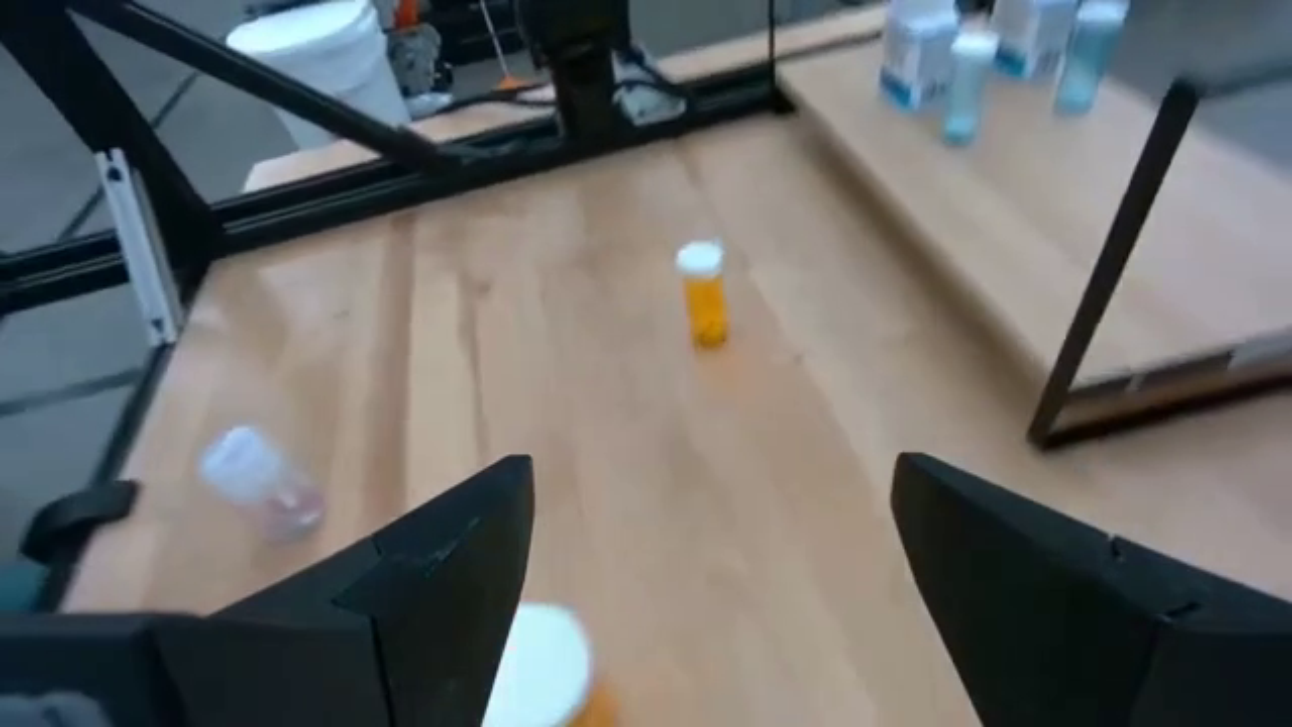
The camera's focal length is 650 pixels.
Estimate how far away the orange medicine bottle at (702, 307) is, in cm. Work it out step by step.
True size ≈ 6.4 cm
Edges: (699, 241), (705, 346)
Size in the image = √((705 - 699)² + (346 - 241)²) = 105 px
Distance from the camera = focal length · true size / size in the image = 650 · 6.4 / 105 = 39.6 cm
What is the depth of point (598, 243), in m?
0.496
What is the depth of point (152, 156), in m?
0.504
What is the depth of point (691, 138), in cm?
58.8
